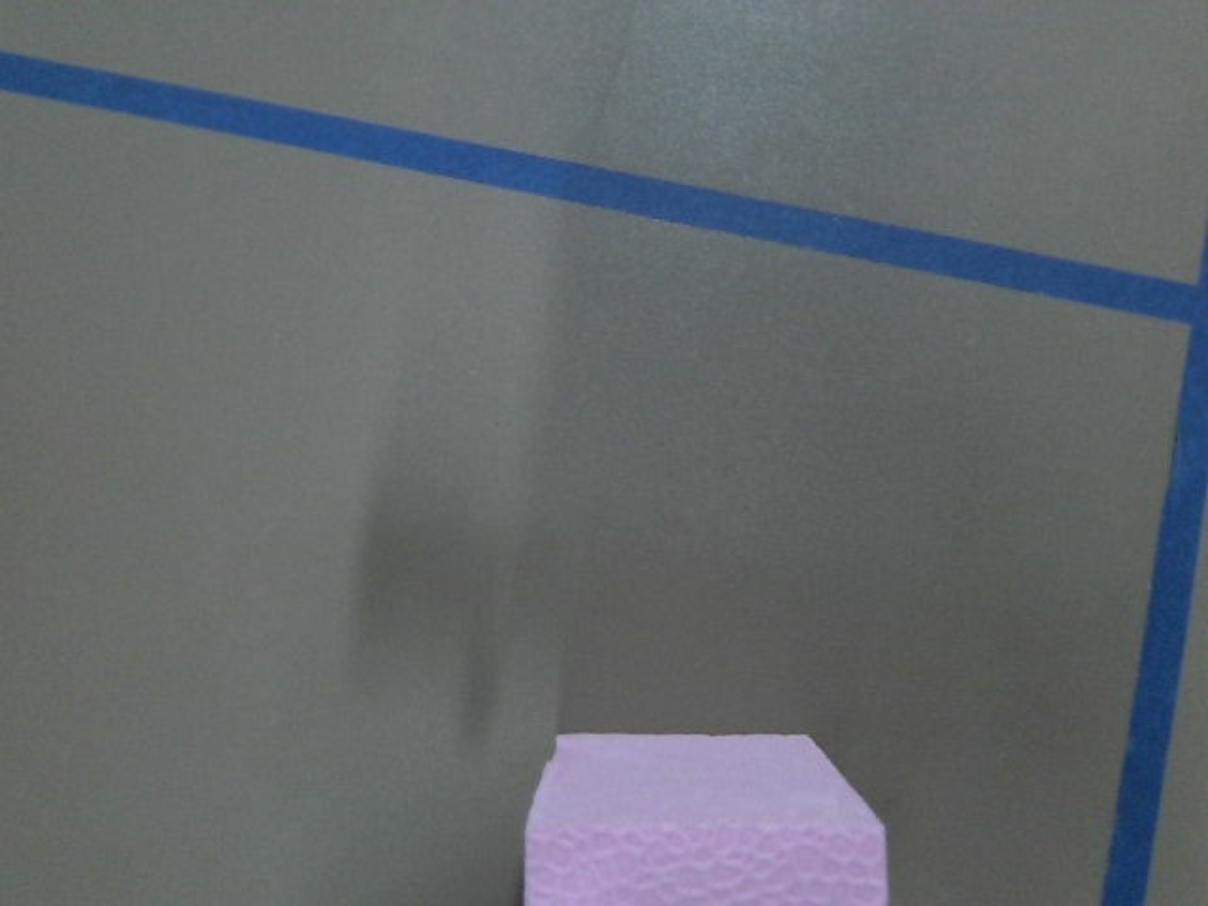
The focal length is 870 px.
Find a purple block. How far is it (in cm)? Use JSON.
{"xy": [638, 820], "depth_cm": 15.0}
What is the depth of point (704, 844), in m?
0.147
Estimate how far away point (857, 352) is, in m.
0.217
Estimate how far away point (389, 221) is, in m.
0.221
